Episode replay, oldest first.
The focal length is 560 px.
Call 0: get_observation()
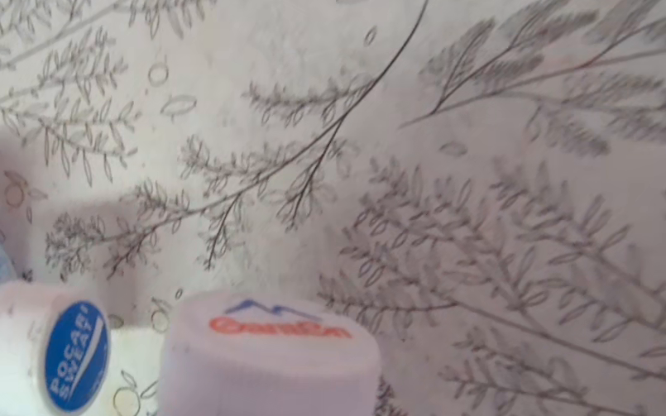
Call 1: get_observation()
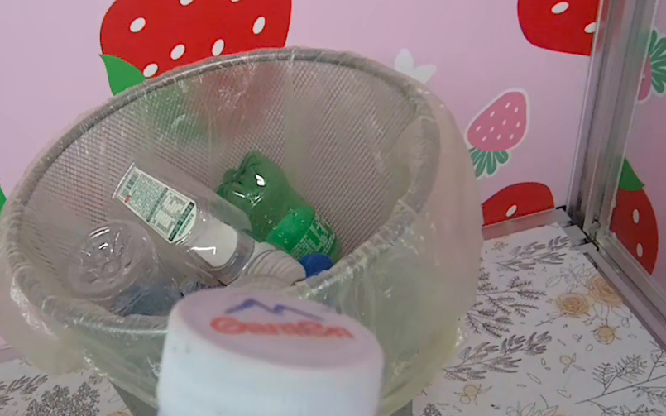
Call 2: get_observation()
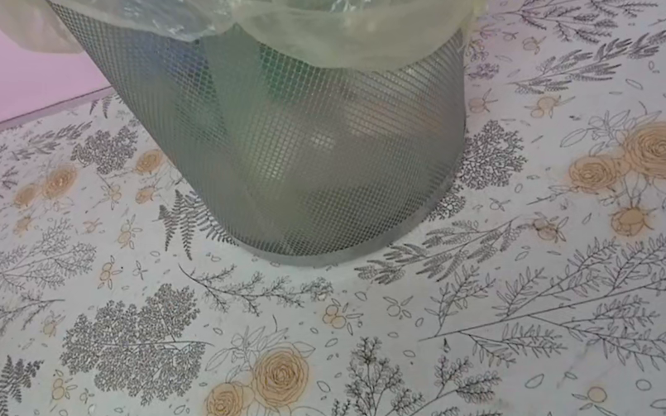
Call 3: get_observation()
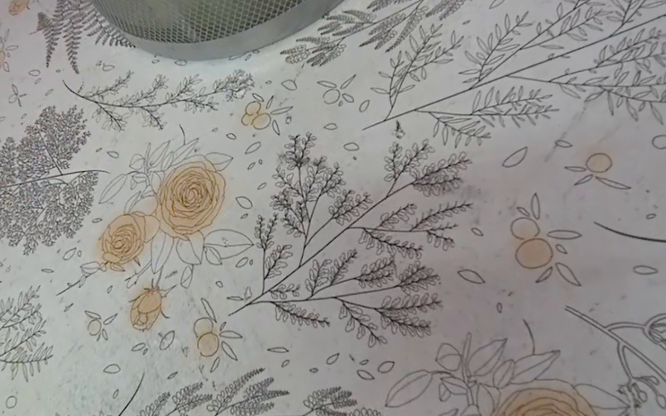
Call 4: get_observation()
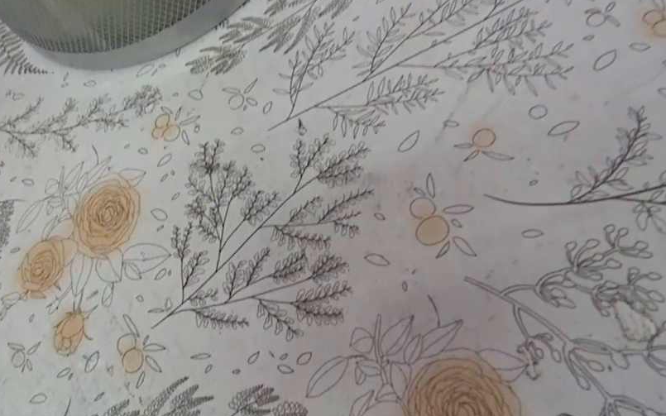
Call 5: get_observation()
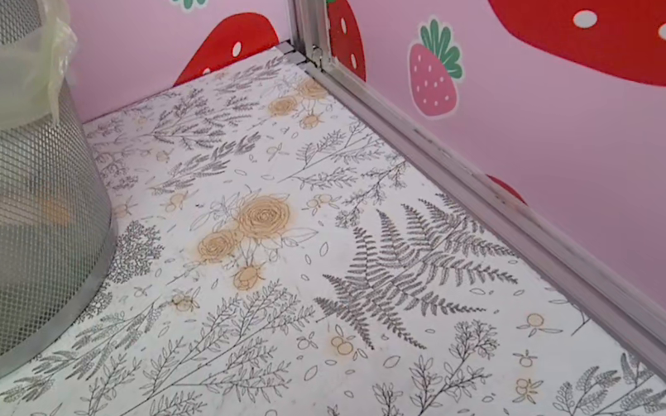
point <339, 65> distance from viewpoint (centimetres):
64.8
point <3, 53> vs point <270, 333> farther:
point <270, 333>
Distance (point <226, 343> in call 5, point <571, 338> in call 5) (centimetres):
19.4
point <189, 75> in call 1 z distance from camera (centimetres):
43.0
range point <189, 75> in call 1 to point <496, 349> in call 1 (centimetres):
36.9
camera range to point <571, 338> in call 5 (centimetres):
32.6
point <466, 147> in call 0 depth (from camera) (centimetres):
14.1
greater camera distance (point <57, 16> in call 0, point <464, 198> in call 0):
point <57, 16> in call 0
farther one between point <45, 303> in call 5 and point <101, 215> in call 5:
point <101, 215> in call 5
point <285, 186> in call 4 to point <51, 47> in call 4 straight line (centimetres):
14.6
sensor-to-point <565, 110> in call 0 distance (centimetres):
13.7
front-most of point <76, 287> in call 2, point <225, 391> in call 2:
point <225, 391> in call 2
